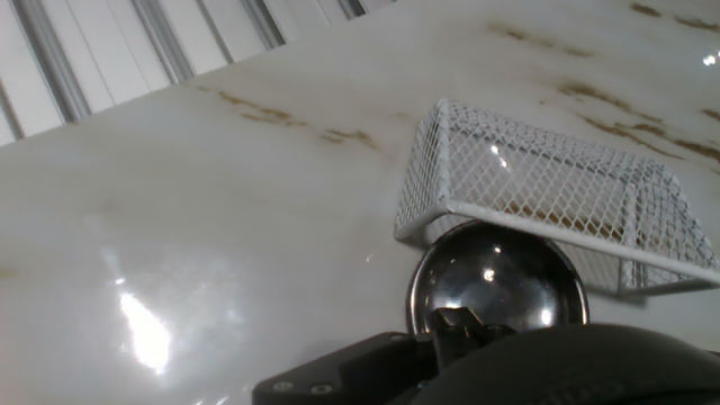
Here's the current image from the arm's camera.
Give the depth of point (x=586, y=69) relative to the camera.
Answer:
I'd say 27.3 cm.
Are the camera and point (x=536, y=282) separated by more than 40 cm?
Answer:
no
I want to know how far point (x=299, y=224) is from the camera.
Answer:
Estimated at 21.7 cm.
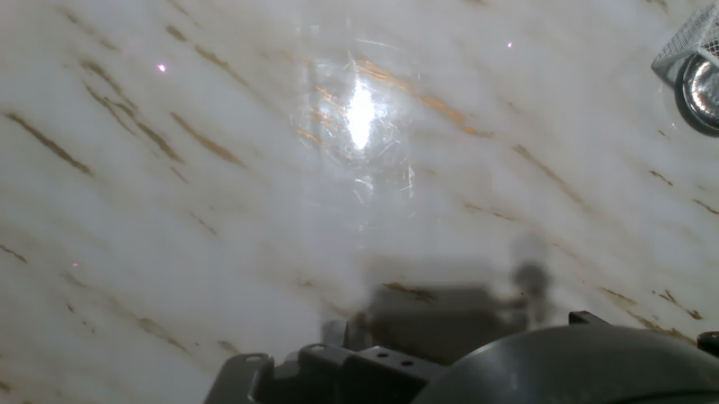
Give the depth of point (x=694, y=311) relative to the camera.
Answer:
I'd say 42.7 cm.
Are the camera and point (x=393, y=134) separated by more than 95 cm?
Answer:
no
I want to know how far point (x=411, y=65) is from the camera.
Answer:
Estimated at 42.3 cm.
